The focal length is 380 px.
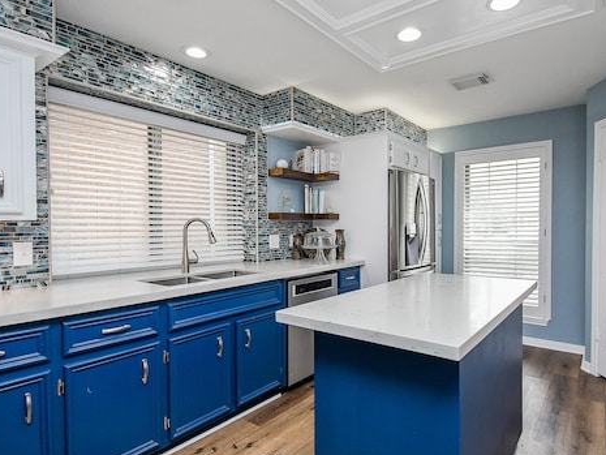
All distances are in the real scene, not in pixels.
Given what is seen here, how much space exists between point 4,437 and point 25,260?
2.97ft

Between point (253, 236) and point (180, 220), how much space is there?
0.66 m

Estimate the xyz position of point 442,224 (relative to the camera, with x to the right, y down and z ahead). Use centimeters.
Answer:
(169, -3, 448)

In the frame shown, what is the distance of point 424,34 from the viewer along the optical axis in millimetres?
2427

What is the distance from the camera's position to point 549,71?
2844 millimetres

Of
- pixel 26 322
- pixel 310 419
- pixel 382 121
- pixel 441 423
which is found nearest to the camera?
pixel 441 423

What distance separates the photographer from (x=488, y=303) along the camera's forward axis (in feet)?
5.18

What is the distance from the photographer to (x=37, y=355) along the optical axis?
67.6 inches

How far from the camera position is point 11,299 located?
75.5 inches

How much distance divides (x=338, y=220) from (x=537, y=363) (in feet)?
7.52

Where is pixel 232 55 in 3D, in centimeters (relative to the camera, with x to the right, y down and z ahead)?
(-48, -121, 281)

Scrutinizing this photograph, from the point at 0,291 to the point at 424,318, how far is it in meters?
2.11

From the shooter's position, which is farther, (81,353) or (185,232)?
(185,232)

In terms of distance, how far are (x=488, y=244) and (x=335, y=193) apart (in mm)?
1878

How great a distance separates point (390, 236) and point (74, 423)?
8.41 feet

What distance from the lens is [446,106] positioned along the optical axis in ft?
12.3

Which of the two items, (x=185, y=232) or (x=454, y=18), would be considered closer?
(x=454, y=18)

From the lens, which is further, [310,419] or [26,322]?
[310,419]

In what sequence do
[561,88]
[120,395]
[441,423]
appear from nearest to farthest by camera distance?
[441,423] < [120,395] < [561,88]

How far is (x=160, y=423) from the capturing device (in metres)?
2.13

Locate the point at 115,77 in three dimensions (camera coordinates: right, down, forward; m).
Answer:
(-1.19, -0.96, 2.62)

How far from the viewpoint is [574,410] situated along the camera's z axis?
7.97ft

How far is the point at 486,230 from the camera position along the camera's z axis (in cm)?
418
